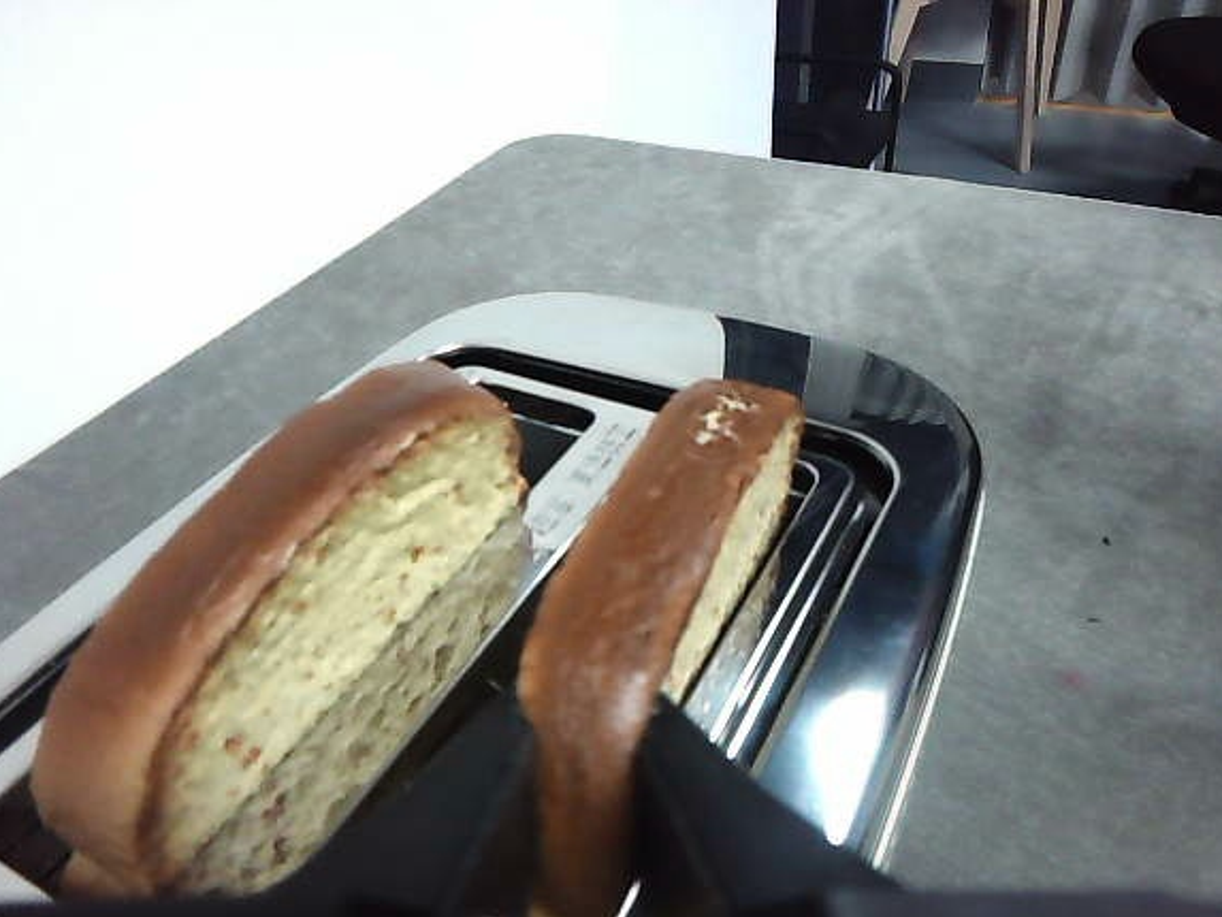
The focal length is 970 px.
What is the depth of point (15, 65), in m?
0.480
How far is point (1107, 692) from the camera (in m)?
0.377
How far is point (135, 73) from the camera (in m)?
0.537
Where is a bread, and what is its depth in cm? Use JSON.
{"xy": [271, 638], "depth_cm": 15.1}
